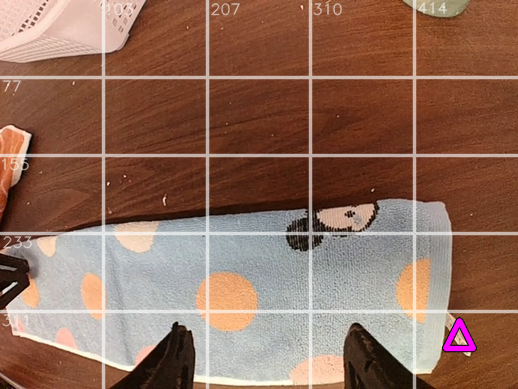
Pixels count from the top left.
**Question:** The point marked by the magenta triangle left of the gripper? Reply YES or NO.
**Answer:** NO

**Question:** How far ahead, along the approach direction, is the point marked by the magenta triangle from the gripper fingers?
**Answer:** ~1.1 inches

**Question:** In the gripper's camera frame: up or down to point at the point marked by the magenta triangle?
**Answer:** down

